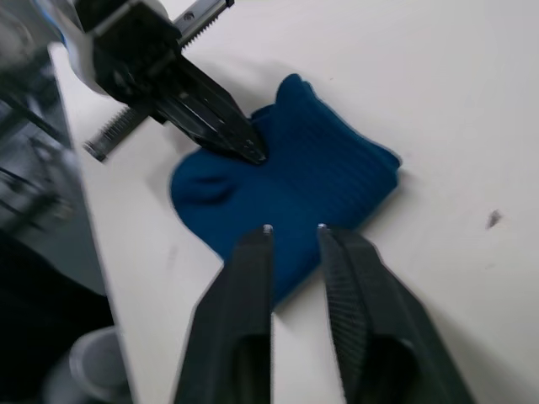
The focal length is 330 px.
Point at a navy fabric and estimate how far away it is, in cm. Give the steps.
Position in the image: (324, 174)
Edges: (214, 249), (342, 122)
Span in pixels = √((342 − 214)² + (249 − 122)²) = 180 px
Real span ≈ 8.7 cm
Distance = focal length × real span ÷ span in pixels = 330 × 8.7 ÷ 180 = 15.9 cm
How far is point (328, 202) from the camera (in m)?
0.144
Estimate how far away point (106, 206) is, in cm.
22.8
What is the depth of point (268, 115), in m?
0.185
